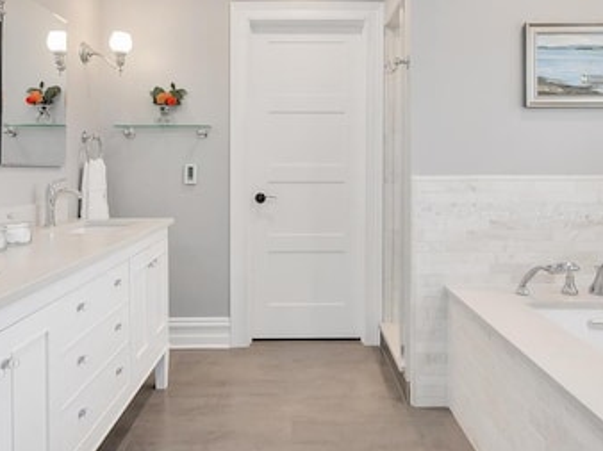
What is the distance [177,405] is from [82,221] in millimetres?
1042

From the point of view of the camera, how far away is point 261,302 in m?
4.13

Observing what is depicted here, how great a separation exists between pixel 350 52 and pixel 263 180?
3.28 ft

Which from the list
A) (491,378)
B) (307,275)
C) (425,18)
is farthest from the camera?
(307,275)

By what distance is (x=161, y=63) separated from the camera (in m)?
3.78

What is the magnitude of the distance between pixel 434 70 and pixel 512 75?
37 centimetres

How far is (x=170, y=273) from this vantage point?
394 centimetres

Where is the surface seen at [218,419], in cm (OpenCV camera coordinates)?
(-38, 87, 292)

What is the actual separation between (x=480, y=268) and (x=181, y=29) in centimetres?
227

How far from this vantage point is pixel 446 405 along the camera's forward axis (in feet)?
10.0

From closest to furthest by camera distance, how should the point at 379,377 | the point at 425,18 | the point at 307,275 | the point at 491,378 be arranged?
the point at 491,378
the point at 425,18
the point at 379,377
the point at 307,275

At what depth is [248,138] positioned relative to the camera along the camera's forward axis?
12.9ft

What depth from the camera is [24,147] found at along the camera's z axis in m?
2.76

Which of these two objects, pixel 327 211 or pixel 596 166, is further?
pixel 327 211

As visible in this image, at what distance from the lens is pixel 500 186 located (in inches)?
116

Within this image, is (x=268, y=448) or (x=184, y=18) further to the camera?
(x=184, y=18)

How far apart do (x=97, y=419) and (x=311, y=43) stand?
2613mm

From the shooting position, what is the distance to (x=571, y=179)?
9.69 ft

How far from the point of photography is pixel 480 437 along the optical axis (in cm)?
256

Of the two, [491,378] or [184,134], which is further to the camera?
[184,134]

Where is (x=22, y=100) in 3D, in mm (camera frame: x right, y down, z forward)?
(-1254, -563, 2735)

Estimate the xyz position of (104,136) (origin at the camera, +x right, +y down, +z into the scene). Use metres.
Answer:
(-1.22, -0.56, 3.81)

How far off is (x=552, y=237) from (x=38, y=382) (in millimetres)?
2310
